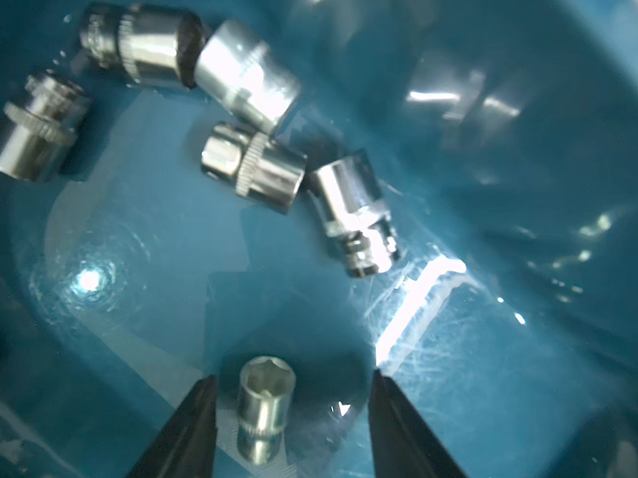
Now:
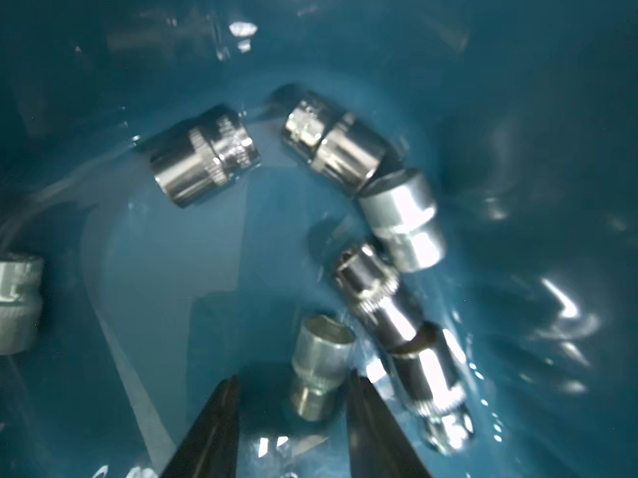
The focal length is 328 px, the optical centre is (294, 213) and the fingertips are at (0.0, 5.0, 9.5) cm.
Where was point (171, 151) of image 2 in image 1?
out of view
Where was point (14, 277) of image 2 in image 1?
out of view
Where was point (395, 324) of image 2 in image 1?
[280, 177]
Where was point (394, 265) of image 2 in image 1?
[261, 131]
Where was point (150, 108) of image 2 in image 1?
out of view
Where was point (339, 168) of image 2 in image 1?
[150, 62]
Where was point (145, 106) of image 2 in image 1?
out of view
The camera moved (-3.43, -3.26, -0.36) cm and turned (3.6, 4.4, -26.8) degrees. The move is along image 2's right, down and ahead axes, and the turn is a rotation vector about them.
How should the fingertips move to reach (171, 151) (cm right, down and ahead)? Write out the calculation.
Same point in image 1: out of view, so can't triangulate
Depth ≈ 8.2 cm
Right of the camera = (x − centre x) × depth ÷ focal length = (171 − 294) × 8.2 ÷ 328 = -3.1 cm
Down from the camera = (y − centre y) × depth ÷ focal length = (151 − 213) × 8.2 ÷ 328 = -1.5 cm
From the fingertips = (right, down, depth) − fingertips = (-3.1, -1.5, 8.2) − (0.0, 5.0, 9.5) = (-3.1, -6.5, -1.3) cm
If I closed now, would that point be between the fingertips? no
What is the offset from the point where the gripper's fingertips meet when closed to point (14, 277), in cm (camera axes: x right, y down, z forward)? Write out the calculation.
Same point in image 1: out of view, so can't triangulate
Depth ≈ 8.5 cm
Right of the camera ≈ -7.2 cm
Down from the camera ≈ 1.5 cm
From the fingertips = (right, down, depth) − fingertips = (-7.2, 1.5, 8.5) − (0.0, 5.0, 9.5) = (-7.2, -3.5, -1.0) cm
If I closed now, would that point be between the fingertips? no
